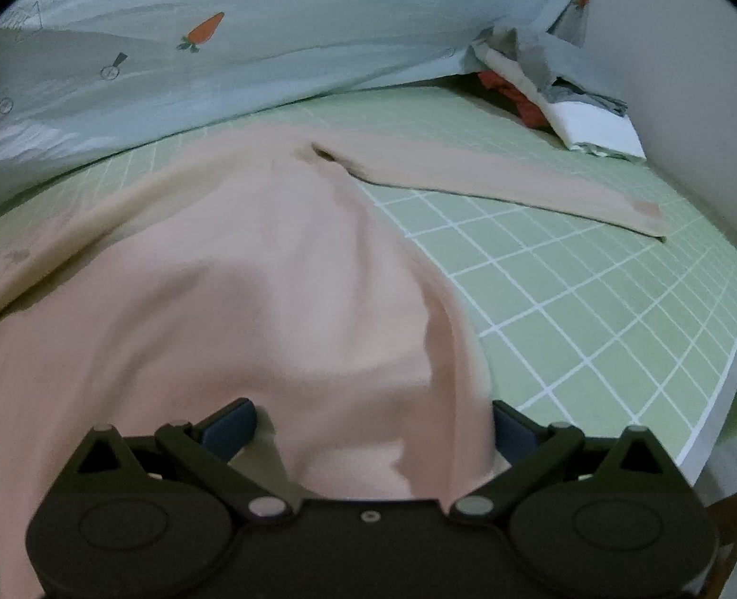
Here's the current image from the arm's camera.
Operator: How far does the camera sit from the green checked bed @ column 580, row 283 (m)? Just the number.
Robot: 0.224
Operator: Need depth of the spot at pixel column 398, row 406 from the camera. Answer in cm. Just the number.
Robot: 14.0
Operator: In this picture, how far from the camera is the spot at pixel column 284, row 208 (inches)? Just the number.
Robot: 9.8
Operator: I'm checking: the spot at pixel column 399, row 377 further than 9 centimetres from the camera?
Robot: Yes.
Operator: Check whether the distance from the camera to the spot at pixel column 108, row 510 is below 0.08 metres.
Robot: Yes.
